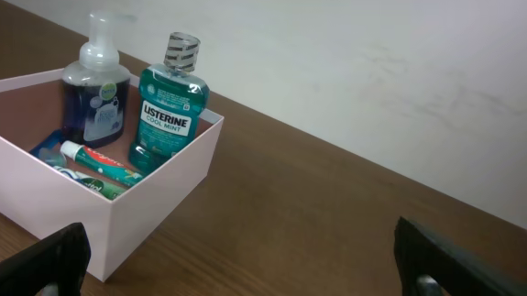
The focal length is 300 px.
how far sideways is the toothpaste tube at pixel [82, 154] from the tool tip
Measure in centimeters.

17.5cm to the left

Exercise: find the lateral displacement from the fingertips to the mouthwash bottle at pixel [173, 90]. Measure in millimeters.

61mm to the left

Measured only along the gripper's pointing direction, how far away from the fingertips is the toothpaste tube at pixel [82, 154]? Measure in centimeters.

Approximately 22.9cm

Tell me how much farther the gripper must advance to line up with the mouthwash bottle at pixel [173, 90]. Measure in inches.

Approximately 8.9in

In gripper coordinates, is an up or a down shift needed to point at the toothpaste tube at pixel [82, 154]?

Down

